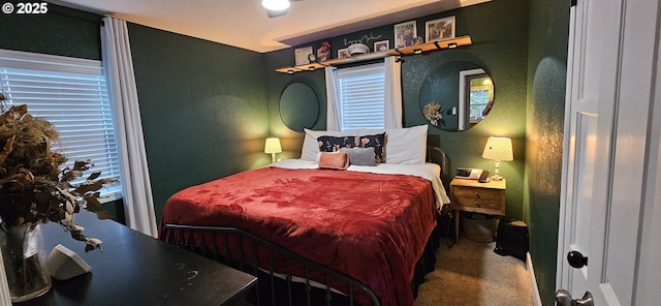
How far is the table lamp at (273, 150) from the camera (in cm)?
430.9
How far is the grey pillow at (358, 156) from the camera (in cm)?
311.5
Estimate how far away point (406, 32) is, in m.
3.266
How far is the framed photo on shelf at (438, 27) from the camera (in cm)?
308.8
